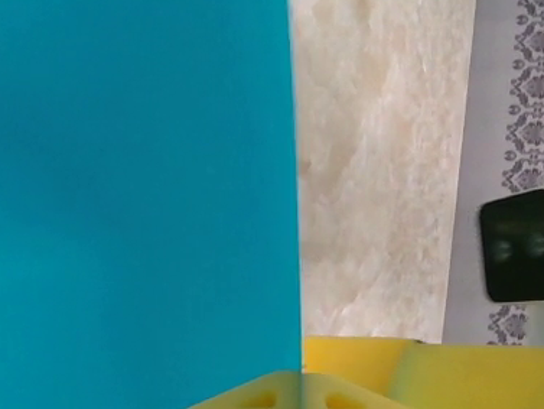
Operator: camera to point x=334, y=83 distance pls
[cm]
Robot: approximately 33.5 cm
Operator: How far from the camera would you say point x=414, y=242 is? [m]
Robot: approximately 0.506 m
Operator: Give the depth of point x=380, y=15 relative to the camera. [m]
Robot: approximately 0.391 m
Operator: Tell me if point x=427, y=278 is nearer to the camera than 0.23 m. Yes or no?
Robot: no
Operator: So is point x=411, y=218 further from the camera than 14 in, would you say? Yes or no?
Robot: yes
